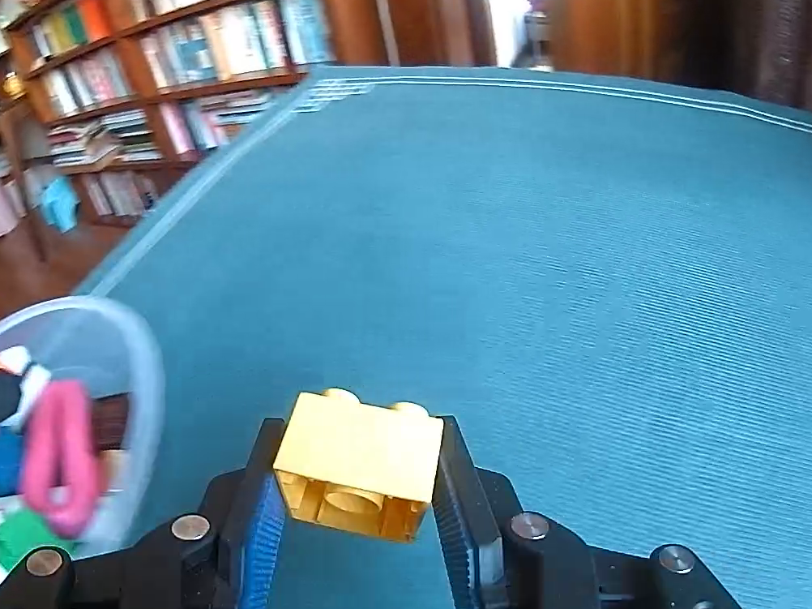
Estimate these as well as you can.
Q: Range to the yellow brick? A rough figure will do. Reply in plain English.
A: I'd estimate 9cm.
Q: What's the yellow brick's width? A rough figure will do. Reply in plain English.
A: 3cm, roughly.
